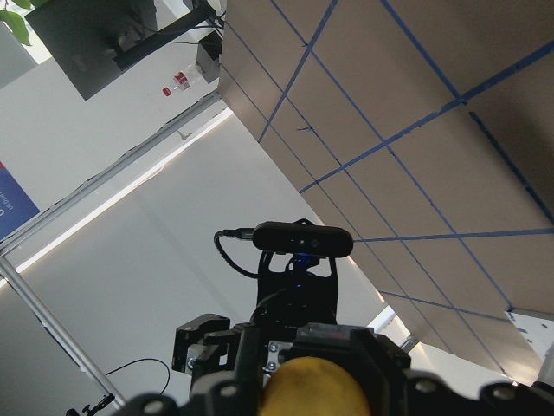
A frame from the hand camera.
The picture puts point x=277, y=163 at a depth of 1.47 metres.
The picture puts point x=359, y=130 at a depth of 0.85 metres.
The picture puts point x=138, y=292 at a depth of 2.39 metres.
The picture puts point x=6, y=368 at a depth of 2.24 metres.
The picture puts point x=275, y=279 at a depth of 0.34 metres.
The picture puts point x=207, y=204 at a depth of 2.49 metres.
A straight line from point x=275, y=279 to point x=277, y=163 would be 1.16 metres long.
